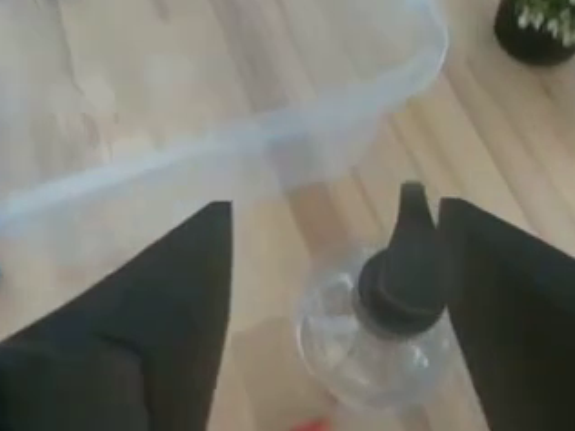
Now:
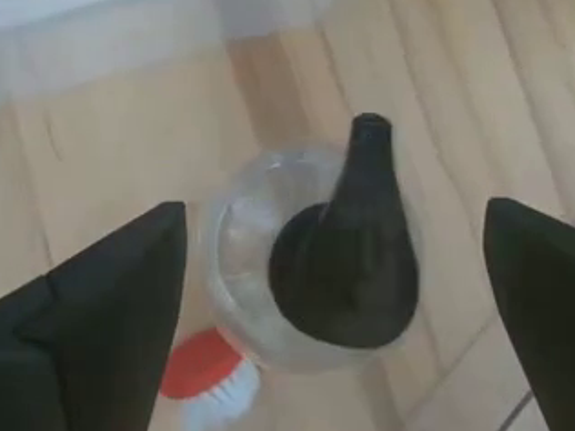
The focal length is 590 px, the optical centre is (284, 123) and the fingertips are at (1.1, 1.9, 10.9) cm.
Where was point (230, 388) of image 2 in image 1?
out of view
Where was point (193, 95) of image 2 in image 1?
[261, 233]
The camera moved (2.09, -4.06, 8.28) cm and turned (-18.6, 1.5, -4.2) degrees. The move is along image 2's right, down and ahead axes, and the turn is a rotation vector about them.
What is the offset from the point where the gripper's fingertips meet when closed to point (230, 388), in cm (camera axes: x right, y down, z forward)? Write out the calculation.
Match in image 1: out of view, so can't triangulate
Estimated depth ≈ 25.4 cm
Right of the camera = (x - centre x) × depth / focal length = (230 - 284) × 25.4 / 590 = -2.3 cm
Down from the camera = (y - centre y) × depth / focal length = (388 - 123) × 25.4 / 590 = 11.4 cm
Offset = (right, down, depth) - fingertips = (-2.3, 11.4, 25.4) - (1.1, 1.9, 10.9) = (-3.4, 9.5, 14.5) cm
Between the fingers? no
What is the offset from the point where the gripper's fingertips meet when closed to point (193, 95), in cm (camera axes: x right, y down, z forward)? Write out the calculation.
Match in image 1: (261, 233)
Lens distortion: small
With the camera's turn undone = (261, 233) rotated by (18.6, -1.5, 4.2) degrees = (245, 37)
Shift in y = 37 - 95 = -58 px
Pixels from centre = 37 - 123 = -86 px
Depth = (focal length × move down - pixels from centre × move ahead) / shift = (590 × (-4.06) - (-86) × 8.28) / (-58) = (-2395.4 - (-712.08)) / (-58) = -1683.32 / (-58) = 29.0 cm
Right of the camera = (x - centre x) × depth / focal length = (193 - 284) × 29.0 / 590 = -4.5 cm
Down from the camera = (y - centre y) × depth / focal length = (95 - 123) × 29.0 / 590 = -1.4 cm
Offset = (right, down, depth) - fingertips = (-4.5, -1.4, 29.0) - (1.1, 1.9, 10.9) = (-5.6, -3.3, 18.1) cm
Between the fingers? no
